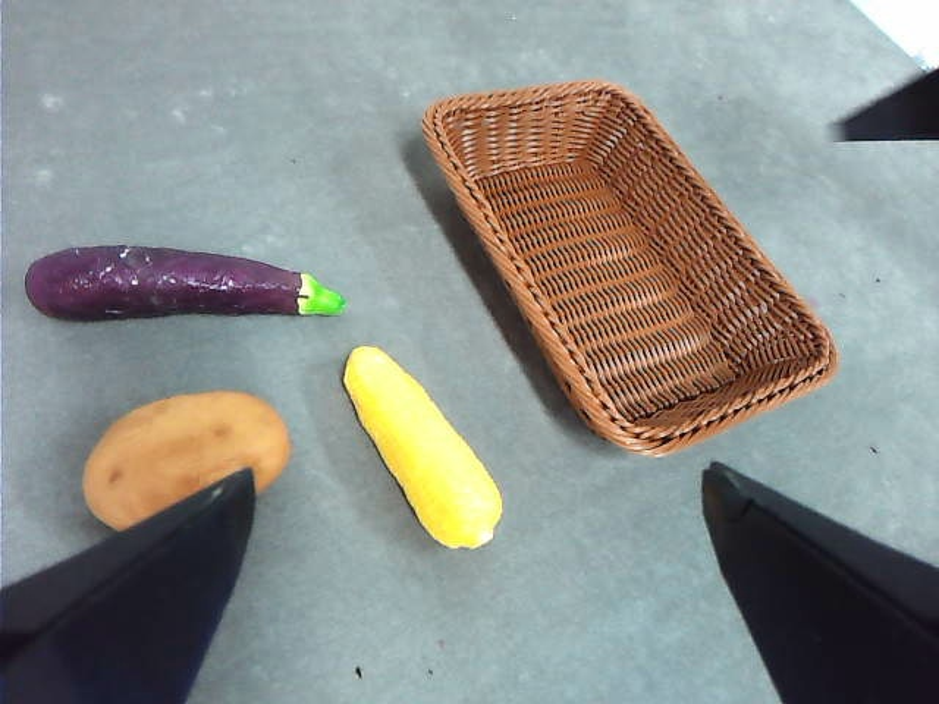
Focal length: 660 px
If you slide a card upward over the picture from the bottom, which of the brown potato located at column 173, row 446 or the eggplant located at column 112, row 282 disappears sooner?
The brown potato
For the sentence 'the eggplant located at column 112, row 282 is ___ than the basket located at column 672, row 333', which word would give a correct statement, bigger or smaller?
Smaller
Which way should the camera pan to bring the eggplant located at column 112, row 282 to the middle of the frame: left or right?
Left
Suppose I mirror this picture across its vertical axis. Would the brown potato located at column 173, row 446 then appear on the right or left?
Right
